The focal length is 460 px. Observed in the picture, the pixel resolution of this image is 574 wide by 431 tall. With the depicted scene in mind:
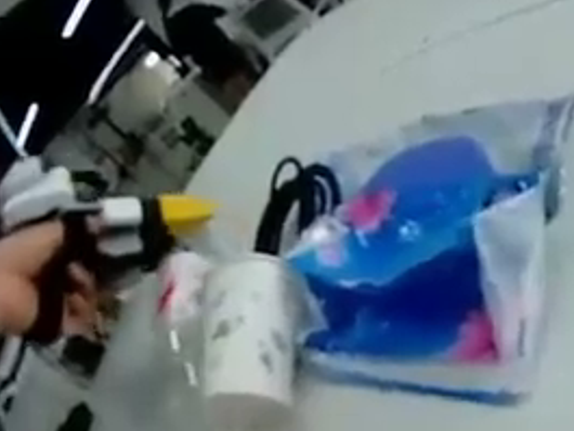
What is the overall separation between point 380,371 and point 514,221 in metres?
0.10

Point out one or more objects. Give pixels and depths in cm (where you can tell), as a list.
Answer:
- black cable (282, 187)
- plastic bag (438, 241): 18.4 cm
- bottle (183, 297): 32.7 cm

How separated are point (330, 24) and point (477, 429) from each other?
977mm

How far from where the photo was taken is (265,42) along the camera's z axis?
3.01 metres

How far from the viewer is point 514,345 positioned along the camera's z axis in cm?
15.5

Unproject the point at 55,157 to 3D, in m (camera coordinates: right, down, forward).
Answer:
(-3.170, -0.896, 5.538)

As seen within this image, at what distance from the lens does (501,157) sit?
0.797ft

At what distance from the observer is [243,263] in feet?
0.88

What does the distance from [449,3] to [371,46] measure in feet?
0.42

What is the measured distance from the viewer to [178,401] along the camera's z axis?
368 mm

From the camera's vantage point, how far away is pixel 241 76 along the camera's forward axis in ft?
11.95

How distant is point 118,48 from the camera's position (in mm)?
5731

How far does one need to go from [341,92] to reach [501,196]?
399mm

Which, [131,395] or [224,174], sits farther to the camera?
[224,174]

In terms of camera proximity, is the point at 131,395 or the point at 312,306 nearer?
the point at 312,306

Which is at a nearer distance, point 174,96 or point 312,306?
point 312,306

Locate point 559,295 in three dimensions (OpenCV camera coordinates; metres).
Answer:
(0.116, 0.032, 0.167)

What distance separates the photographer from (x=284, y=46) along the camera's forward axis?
3.01 meters
